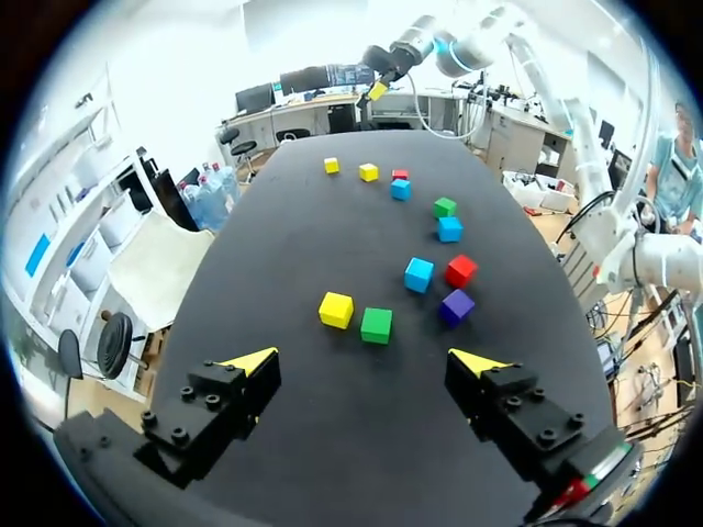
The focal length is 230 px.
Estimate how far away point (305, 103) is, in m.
1.968
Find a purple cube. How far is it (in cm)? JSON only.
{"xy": [455, 307], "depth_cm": 25.0}
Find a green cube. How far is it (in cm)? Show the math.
Pixel: (377, 318)
Edge pixels: (374, 343), (377, 309)
Size in the image = sqrt((377 - 374)**2 + (343 - 309)**2) = 34 px
Actual size ~ 3.9 cm
Distance from the camera = focal length * actual size / size in the image = 230 * 3.9 / 34 = 26.4 cm
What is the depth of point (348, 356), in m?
0.253
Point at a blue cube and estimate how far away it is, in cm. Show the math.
Pixel: (419, 271)
Edge pixels: (412, 290), (422, 260)
Size in the image = sqrt((422 - 412)**2 + (290 - 260)**2) = 32 px
Actual size ~ 4.2 cm
Distance from the camera = focal length * actual size / size in the image = 230 * 4.2 / 32 = 30.2 cm
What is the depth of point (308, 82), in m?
2.142
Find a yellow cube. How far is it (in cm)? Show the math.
Pixel: (335, 310)
Edge pixels: (332, 325), (340, 294)
Size in the image = sqrt((340 - 332)**2 + (325 - 294)**2) = 32 px
Actual size ~ 3.8 cm
Distance from the camera = focal length * actual size / size in the image = 230 * 3.8 / 32 = 27.3 cm
